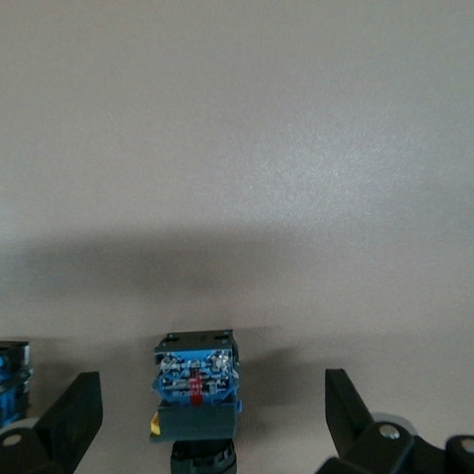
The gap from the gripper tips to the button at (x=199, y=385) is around 0.7 cm.
